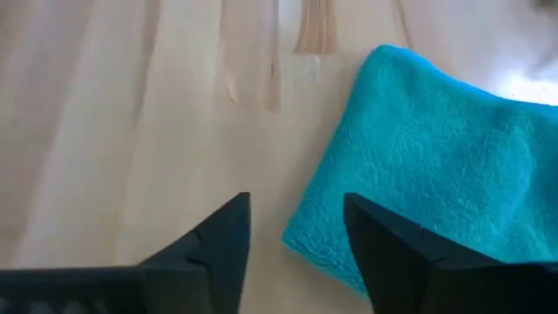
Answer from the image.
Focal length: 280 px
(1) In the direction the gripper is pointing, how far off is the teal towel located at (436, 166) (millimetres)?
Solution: 59 millimetres
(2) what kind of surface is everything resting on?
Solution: it's a light wooden surface with visible grain.
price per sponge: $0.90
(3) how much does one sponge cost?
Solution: one sponge costs $0.90.
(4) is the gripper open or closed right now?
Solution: open
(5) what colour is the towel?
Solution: teal
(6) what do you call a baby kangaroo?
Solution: a joey
